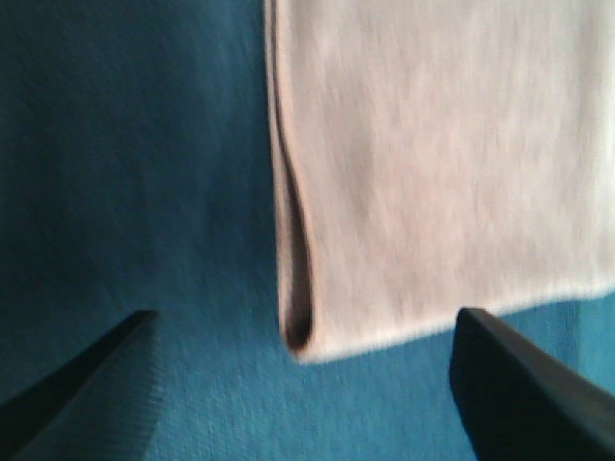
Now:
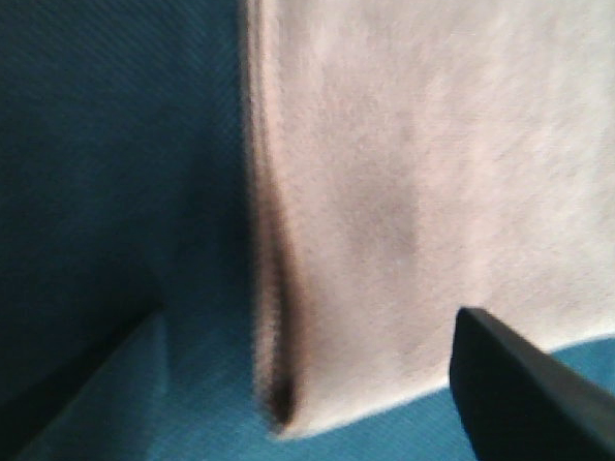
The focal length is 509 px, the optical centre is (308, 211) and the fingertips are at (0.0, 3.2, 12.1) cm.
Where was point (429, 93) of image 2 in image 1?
[413, 87]
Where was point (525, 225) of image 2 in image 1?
[494, 201]
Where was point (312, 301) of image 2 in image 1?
[321, 257]
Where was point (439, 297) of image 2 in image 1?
[422, 257]
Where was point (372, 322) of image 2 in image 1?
[369, 275]
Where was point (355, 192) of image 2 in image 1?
[352, 171]
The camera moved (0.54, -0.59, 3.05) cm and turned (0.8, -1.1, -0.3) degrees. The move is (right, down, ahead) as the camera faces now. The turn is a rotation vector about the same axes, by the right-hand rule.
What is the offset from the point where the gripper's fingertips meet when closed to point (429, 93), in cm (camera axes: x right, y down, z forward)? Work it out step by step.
Same point in image 1: (413, 87)
Lens distortion: small
Without the rotation = (413, 87) rotated by (-0.8, 1.1, 0.3) degrees = (423, 95)
Disparity in x = 423 − 429 = -6 px, too small to triangulate
Estimated depth ≈ 14.5 cm
Right of the camera = (x − centre x) × depth ÷ focal length = (429 − 308) × 14.5 ÷ 509 = 3.4 cm
Down from the camera = (y − centre y) × depth ÷ focal length = (93 − 211) × 14.5 ÷ 509 = -3.4 cm
Offset = (right, down, depth) − fingertips = (3.4, -3.4, 14.5) − (0.0, 3.2, 12.1) = (3.4, -6.6, 2.4) cm
Would closing now pinch that exact spot? no
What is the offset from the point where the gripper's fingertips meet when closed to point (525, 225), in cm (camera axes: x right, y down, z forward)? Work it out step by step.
Same point in image 1: (494, 201)
Lens distortion: small
Without the rotation = (494, 201) rotated by (-0.8, 1.1, 0.3) degrees = (505, 209)
Disparity in x = 505 − 525 = -20 px
Pixels from centre = 505 − 308 = 197 px
Depth = (focal length × move right − pixels from centre × move ahead) ÷ disparity = (509 × 0.54 − 197 × 3.05) ÷ (-20) = (274.86 − 600.85) ÷ (-20) = -325.99 ÷ (-20) = 16.3 cm
Right of the camera = (x − centre x) × depth ÷ focal length = (525 − 308) × 16.3 ÷ 509 = 6.9 cm
Down from the camera = (y − centre y) × depth ÷ focal length = (225 − 211) × 16.3 ÷ 509 = 0.4 cm
Offset = (right, down, depth) − fingertips = (6.9, 0.4, 16.3) − (0.0, 3.2, 12.1) = (6.9, -2.8, 4.2) cm
Would closing now pinch that exact spot? no
